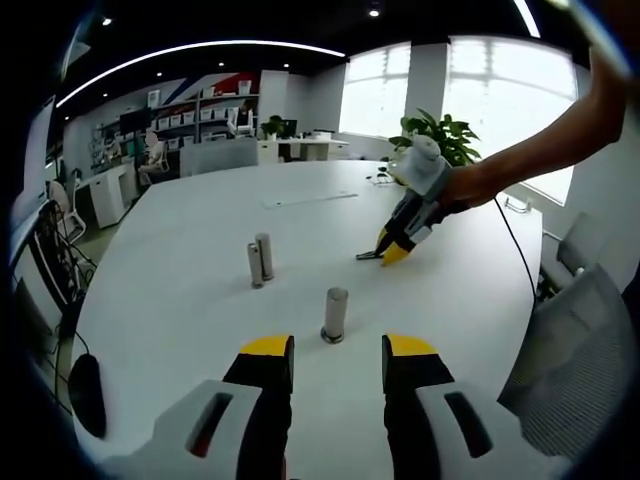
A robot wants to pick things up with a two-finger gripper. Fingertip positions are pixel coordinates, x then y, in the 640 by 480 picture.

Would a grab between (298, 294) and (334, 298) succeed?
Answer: No

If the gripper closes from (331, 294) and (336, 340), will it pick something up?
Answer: Yes

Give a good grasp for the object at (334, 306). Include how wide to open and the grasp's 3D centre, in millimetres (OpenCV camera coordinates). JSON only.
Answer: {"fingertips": [[313, 313], [355, 319]], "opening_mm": 41, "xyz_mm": [0, 71, 199]}

